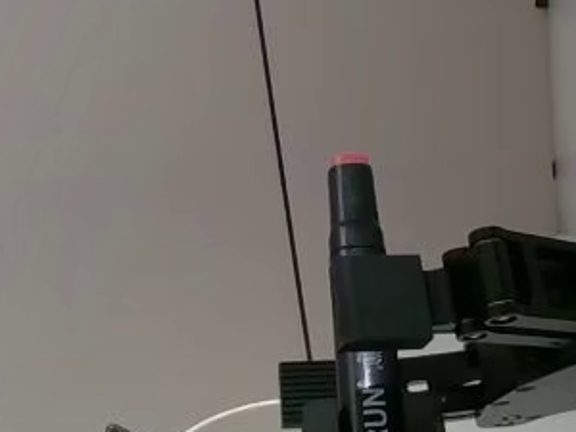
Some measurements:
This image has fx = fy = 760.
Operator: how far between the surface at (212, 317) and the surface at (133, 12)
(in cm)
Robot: 18.1cm.
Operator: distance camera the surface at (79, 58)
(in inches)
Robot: 15.0in.
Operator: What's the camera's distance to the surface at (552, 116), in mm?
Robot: 771mm.
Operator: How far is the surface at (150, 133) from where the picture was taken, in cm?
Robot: 41.5cm.
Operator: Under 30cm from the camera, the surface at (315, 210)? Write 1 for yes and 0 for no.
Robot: 0
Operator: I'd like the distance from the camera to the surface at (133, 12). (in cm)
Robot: 40.1cm.
